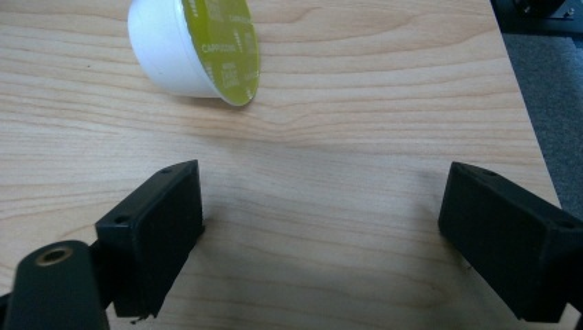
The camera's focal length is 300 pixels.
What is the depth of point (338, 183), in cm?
10.8
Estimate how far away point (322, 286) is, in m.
0.092
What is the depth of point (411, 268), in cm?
9.4
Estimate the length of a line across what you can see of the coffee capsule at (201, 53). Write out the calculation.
Real size: about 4.9 cm
Endpoints: (134, 53), (259, 53)
Size in pixels = 259 - 134 = 125 px
